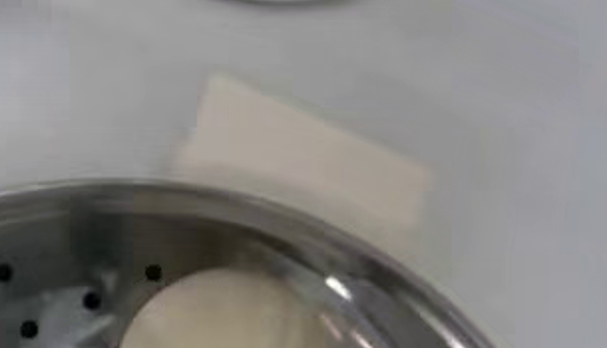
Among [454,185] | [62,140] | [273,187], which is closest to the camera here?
[62,140]

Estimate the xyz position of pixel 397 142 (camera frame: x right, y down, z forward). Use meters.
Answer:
(0.057, -0.019, 0.435)

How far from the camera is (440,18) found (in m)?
0.450

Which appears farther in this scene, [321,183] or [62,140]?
[321,183]

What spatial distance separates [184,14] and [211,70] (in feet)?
0.119

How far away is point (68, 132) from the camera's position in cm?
36.7

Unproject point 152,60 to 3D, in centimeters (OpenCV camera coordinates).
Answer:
(-9.0, -6.7, 38.8)

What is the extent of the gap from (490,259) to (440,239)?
39 millimetres

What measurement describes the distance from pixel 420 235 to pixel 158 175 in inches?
6.80

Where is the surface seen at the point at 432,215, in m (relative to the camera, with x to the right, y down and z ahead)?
(0.081, 0.028, 0.439)

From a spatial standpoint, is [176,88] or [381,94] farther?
[381,94]

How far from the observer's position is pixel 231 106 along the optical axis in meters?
0.401

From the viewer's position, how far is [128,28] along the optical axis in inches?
15.16

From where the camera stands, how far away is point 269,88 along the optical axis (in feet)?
1.343

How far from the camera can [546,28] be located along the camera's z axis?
47.4 cm

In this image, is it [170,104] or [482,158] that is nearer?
[170,104]

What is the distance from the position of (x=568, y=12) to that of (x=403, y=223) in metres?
0.183

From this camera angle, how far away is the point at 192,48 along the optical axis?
39.6 centimetres

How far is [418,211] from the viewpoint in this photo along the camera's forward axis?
0.436 m

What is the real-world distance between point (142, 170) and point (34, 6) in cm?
11.1

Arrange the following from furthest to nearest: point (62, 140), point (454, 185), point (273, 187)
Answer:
1. point (454, 185)
2. point (273, 187)
3. point (62, 140)

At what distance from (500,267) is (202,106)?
0.733 feet

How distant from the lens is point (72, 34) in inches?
14.73
